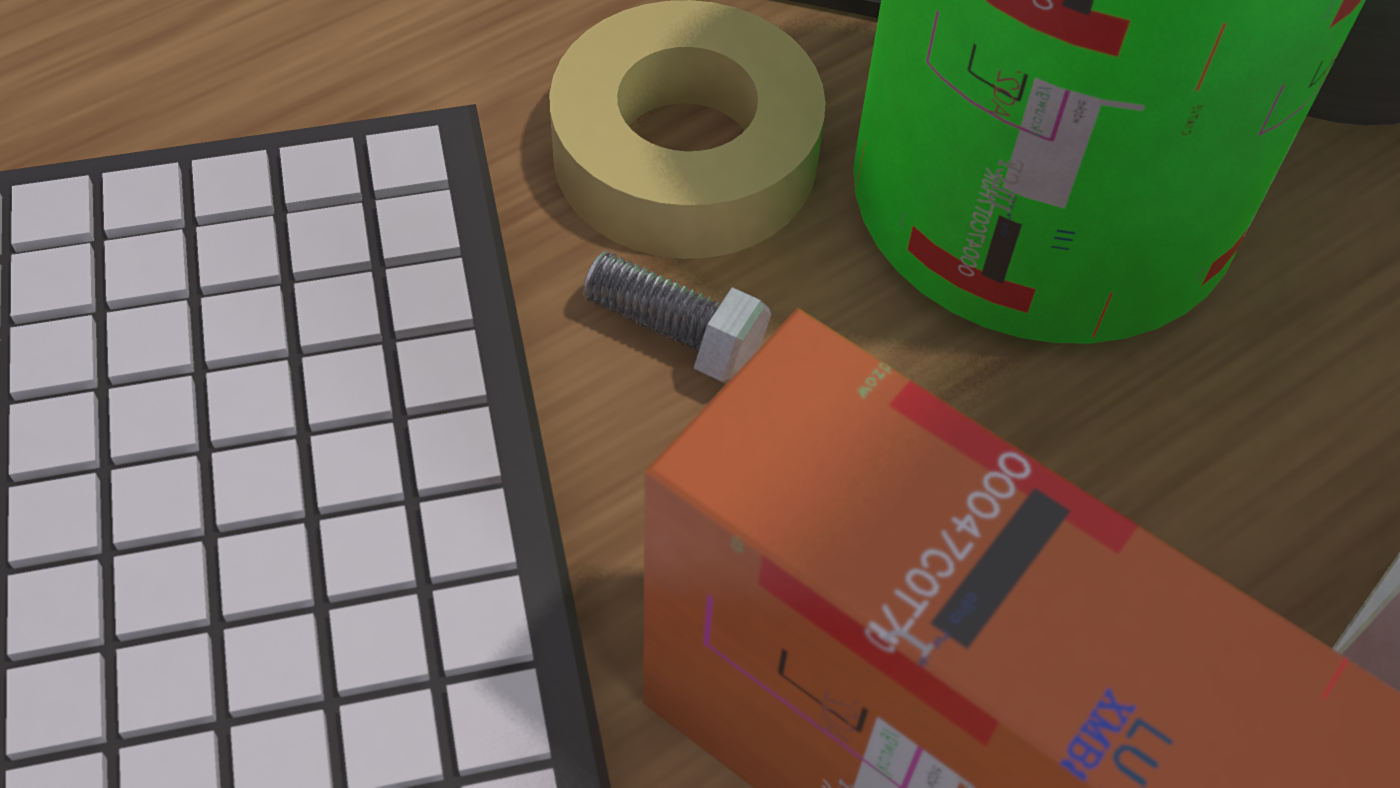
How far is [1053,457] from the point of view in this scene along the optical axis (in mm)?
335

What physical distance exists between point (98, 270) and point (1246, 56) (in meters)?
0.23

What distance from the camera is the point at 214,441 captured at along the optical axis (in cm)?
31.1

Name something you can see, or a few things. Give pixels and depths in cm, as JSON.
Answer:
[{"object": "bolt", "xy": [681, 313], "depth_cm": 33.5}]

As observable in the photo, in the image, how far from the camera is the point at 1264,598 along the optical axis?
318mm

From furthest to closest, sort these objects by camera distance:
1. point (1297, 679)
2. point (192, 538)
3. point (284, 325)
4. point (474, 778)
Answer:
point (284, 325) → point (192, 538) → point (474, 778) → point (1297, 679)

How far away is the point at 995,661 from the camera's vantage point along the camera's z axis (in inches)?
8.35

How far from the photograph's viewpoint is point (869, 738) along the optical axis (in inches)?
9.49

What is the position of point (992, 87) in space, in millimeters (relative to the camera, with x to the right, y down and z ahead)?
(54, -56, 292)

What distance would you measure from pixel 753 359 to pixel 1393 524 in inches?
6.55

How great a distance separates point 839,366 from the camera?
0.777 feet

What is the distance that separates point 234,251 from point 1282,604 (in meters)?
0.23

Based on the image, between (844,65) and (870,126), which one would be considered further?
(844,65)

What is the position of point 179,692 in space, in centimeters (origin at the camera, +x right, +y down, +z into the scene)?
(-9.2, 5.3, 28.3)

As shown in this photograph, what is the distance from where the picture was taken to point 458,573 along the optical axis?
298 millimetres

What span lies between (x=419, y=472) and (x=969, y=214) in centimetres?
12.1

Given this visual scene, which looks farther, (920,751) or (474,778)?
(474,778)

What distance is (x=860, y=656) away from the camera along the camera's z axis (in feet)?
0.73
